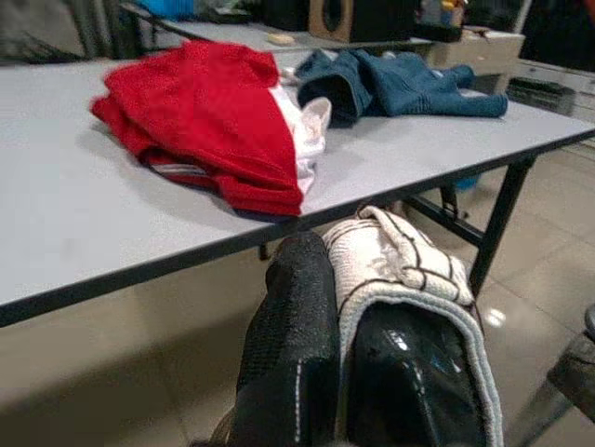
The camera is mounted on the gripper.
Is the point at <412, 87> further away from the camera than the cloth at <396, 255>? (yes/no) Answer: Yes
